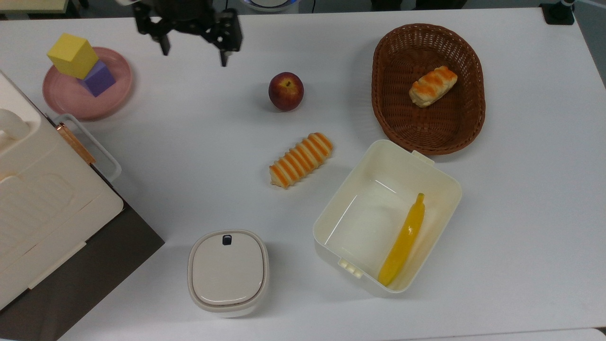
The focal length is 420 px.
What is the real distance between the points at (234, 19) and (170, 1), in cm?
9.3
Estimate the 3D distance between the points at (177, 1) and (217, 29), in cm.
9.7
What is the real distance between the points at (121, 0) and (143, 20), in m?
0.127
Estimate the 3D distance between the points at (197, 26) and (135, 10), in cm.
8.6
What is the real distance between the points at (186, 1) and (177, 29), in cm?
8.7
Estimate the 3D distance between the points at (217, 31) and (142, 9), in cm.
10.3
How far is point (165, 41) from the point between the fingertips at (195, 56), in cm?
4.8
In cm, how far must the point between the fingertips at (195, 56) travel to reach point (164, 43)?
4.9
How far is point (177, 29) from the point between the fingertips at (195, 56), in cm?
6.9
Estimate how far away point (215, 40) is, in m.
0.603
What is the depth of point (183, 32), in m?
0.603
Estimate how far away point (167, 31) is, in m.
0.597
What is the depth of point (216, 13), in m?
0.577
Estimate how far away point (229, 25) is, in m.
0.573
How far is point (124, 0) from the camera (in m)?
0.471
